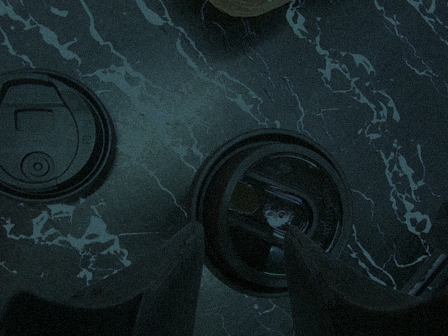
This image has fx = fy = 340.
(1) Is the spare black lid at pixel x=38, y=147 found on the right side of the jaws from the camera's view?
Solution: no
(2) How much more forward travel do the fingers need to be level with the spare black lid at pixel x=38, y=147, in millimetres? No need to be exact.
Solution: 69 millimetres ahead.
